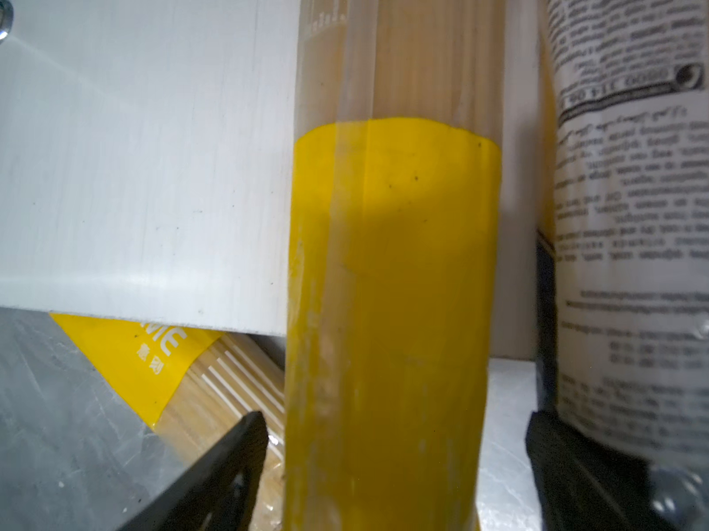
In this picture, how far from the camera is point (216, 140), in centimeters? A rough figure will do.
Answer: roughly 16 centimeters
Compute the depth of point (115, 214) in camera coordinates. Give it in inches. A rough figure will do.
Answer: roughly 7 inches
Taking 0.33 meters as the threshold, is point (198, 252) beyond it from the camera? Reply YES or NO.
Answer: NO
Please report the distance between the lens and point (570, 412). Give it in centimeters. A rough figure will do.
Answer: roughly 8 centimeters
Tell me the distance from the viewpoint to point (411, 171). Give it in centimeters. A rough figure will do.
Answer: roughly 9 centimeters
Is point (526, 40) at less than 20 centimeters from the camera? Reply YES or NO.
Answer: YES
